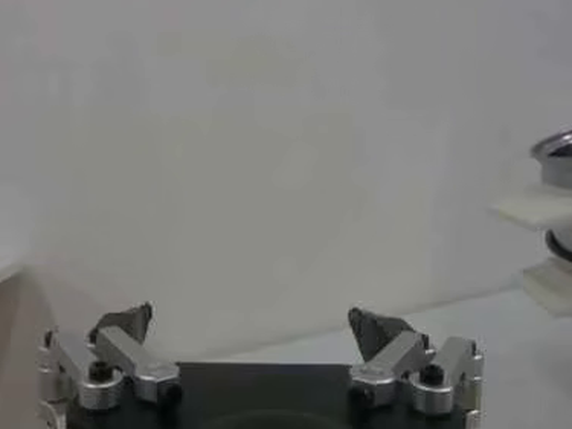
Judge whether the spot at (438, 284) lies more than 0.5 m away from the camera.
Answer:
yes
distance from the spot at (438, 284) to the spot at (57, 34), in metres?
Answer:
0.627 m
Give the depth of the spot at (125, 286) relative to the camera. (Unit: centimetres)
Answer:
72.2 cm
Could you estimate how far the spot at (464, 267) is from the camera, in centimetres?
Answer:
70.1 cm
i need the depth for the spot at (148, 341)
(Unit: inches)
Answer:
28.9 in
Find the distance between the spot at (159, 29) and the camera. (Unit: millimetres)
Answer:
653 mm
